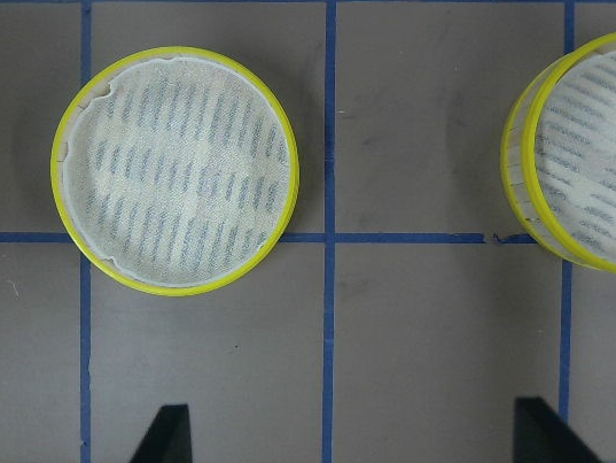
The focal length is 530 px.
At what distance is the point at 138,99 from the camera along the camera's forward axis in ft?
1.56

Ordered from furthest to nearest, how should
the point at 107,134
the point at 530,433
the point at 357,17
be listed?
the point at 357,17
the point at 107,134
the point at 530,433

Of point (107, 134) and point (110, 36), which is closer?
point (107, 134)

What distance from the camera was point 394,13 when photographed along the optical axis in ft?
1.69

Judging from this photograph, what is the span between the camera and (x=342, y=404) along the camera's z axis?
1.767ft

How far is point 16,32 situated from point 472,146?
46.5 centimetres

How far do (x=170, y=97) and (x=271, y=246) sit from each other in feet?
0.54

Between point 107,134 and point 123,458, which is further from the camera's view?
point 123,458

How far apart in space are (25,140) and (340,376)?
391 millimetres

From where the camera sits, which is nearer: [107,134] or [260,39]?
[107,134]

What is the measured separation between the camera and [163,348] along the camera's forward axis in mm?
536

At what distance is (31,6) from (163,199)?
0.778 feet

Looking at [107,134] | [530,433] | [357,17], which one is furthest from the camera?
[357,17]

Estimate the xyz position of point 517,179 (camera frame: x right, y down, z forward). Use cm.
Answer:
(18.9, -4.7, 47.4)

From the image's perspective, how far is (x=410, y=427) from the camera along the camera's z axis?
1.770 ft

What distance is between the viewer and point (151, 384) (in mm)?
539

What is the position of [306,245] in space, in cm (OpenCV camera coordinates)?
(-0.1, 1.4, 52.9)

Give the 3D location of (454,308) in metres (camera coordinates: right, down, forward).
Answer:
(0.147, 0.077, 0.533)

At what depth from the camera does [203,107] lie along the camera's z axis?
1.581 ft

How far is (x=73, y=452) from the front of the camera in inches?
21.43

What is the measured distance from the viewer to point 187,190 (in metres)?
0.50

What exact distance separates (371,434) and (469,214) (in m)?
0.24

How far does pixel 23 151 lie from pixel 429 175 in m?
0.40
